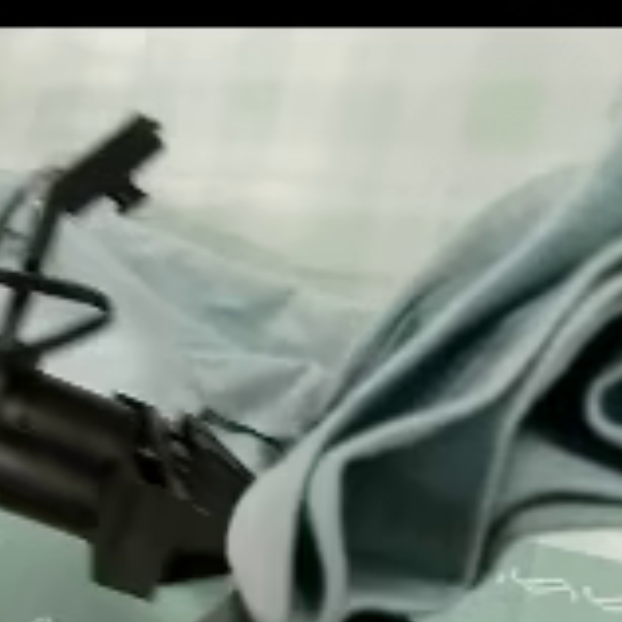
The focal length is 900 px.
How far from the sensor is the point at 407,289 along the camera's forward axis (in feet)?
1.581

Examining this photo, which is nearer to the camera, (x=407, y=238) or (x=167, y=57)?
(x=407, y=238)

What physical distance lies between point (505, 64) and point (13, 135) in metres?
0.341

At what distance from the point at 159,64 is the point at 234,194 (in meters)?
0.118

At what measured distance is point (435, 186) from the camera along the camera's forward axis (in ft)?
1.620

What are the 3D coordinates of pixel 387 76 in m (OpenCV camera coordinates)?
(0.043, -0.131, 0.529)

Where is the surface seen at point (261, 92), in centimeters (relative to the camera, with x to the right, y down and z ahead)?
(-3.0, -13.1, 56.3)

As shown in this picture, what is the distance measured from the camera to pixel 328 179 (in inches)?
20.64

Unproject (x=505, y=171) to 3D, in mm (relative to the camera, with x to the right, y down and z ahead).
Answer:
(100, -71, 479)

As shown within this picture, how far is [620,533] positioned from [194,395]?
0.777 feet

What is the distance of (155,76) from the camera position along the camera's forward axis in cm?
60.3

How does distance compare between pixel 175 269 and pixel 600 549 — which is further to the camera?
pixel 175 269

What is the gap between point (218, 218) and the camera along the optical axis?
0.548 m

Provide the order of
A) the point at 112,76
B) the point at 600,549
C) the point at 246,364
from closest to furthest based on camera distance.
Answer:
the point at 600,549
the point at 246,364
the point at 112,76

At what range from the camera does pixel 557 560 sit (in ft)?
1.349

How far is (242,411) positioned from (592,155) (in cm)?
22.3

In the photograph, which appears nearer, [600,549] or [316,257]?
[600,549]

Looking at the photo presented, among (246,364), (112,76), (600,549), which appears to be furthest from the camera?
(112,76)

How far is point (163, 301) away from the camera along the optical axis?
53.8 centimetres

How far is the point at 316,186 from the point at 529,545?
23.2 centimetres

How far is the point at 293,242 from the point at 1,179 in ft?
0.786

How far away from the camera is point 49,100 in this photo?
0.637 m

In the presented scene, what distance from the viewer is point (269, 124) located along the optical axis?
0.553 meters
